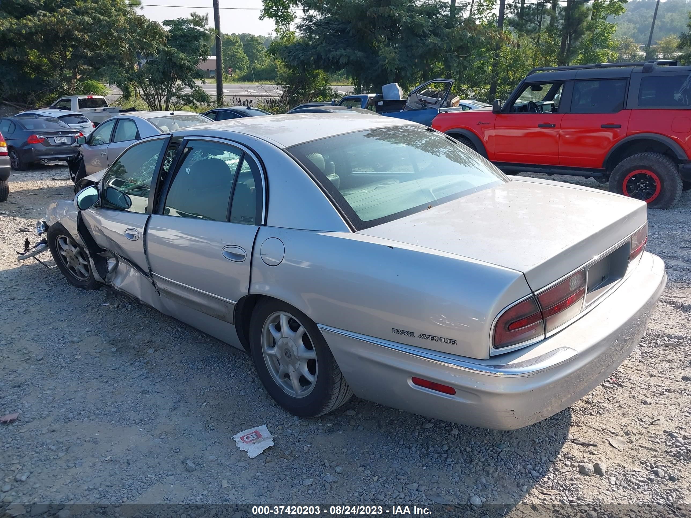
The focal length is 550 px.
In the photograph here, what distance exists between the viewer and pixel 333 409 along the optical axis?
2947 millimetres

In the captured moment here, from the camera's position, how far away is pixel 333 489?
258 centimetres

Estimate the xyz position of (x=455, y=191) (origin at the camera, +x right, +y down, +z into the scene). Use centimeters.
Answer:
(65, -40, 325)

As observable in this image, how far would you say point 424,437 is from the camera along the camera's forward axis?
116 inches

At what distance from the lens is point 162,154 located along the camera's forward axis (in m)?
3.80

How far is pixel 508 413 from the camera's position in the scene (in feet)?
7.39

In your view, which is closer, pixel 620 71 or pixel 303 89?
pixel 620 71

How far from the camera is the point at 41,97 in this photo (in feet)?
86.5

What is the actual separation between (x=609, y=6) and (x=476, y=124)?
22088 mm

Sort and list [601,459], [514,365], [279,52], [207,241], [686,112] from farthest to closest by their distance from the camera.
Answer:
[279,52] → [686,112] → [207,241] → [601,459] → [514,365]

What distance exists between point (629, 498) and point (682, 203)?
23.8ft

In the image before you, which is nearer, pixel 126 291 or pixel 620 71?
pixel 126 291

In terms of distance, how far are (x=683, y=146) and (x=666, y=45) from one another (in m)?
56.2

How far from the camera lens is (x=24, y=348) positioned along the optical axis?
4.10m

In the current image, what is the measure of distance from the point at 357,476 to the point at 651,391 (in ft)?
6.11

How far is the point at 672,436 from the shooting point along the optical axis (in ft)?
9.29

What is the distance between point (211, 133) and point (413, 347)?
2.02 metres

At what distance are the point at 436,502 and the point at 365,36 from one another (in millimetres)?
23490

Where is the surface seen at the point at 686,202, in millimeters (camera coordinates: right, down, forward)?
(5231, -867, 8445)

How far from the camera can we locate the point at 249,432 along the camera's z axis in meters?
3.04

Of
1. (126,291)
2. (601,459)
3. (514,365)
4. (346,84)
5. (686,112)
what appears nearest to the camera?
(514,365)

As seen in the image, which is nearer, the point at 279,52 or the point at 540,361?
the point at 540,361

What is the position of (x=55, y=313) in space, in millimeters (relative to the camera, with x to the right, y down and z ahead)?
(-2500, 466, 4742)
